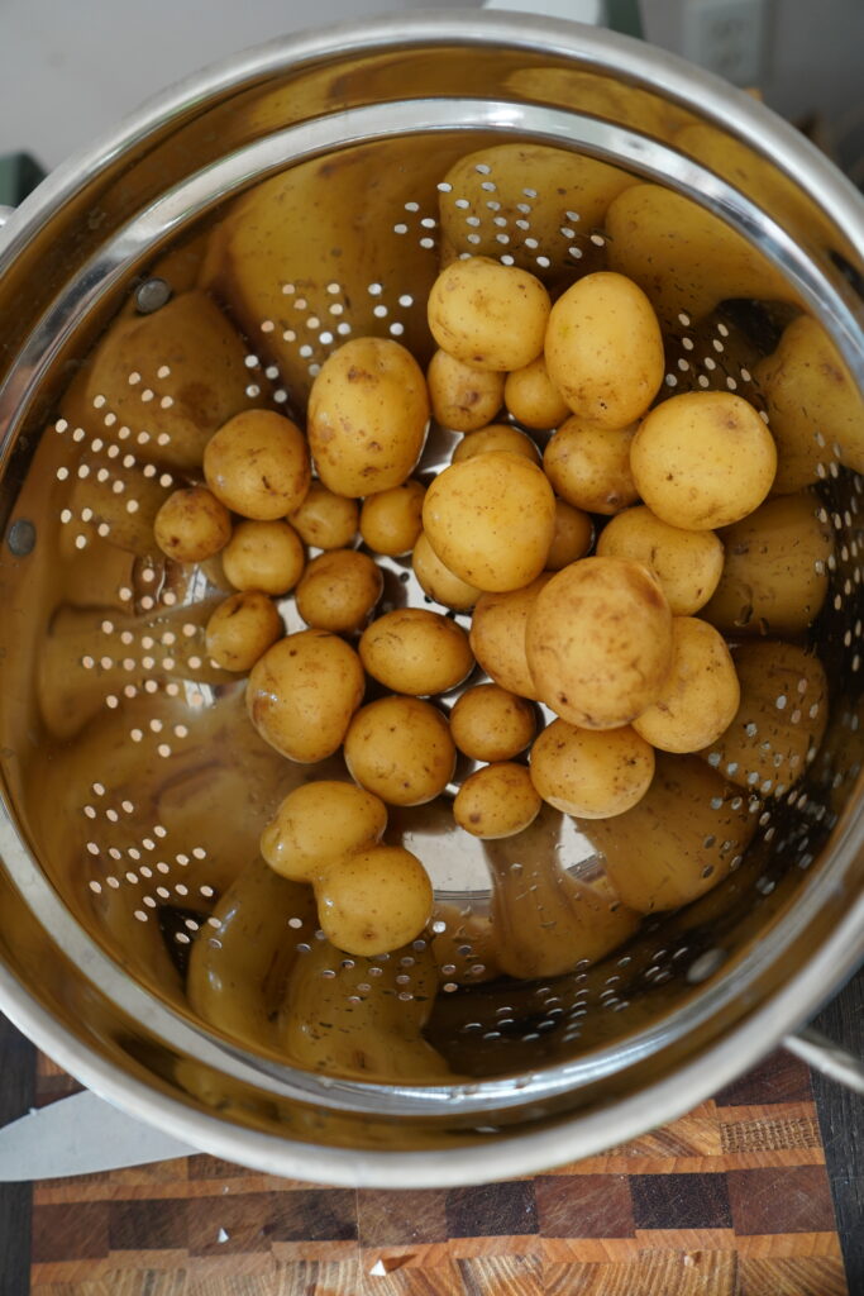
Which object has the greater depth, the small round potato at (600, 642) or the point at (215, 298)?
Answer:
The point at (215, 298) is deeper.
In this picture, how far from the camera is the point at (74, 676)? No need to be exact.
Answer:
About 46 centimeters from the camera.
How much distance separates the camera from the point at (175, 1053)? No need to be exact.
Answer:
Its depth is about 40 centimeters.
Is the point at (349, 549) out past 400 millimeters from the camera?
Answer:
yes
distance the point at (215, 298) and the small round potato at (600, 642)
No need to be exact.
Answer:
Just about 17 centimeters.
